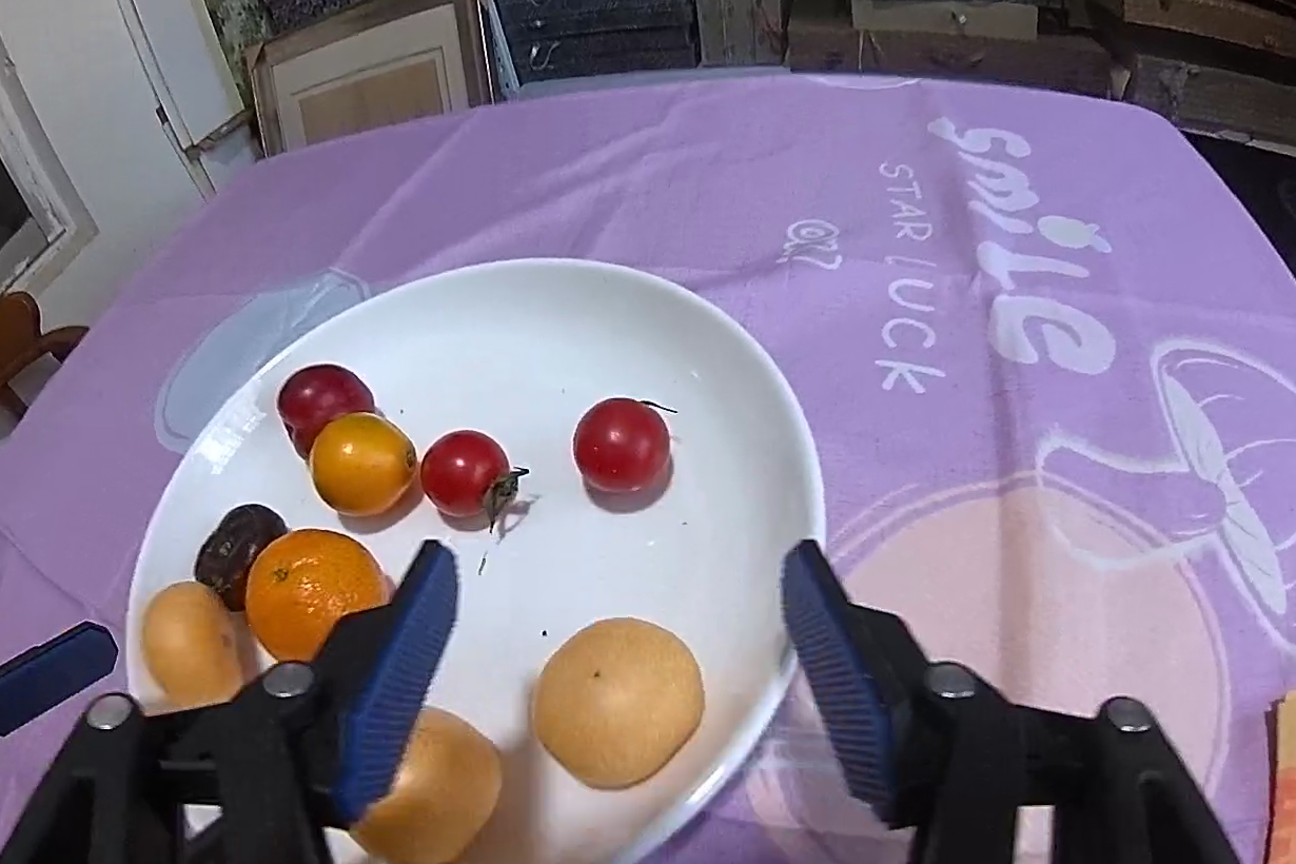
**Question:** Point to the plate, then give the depth in cm.
**Answer:** (524, 311), 27.6 cm

**Question:** Is a red tomato in the frame?
**Answer:** Yes.

